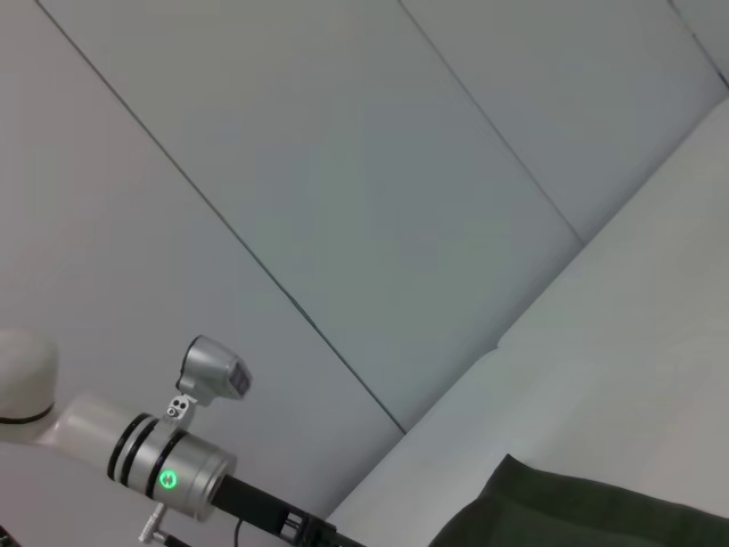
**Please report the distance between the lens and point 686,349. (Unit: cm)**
~57.6 cm

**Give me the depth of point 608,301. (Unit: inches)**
~30.7 in

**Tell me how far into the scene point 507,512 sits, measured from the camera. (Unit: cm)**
~54.6 cm

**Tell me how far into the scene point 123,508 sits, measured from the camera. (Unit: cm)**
~77.6 cm

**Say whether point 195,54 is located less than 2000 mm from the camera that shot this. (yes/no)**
yes

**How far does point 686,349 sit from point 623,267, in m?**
~0.267 m

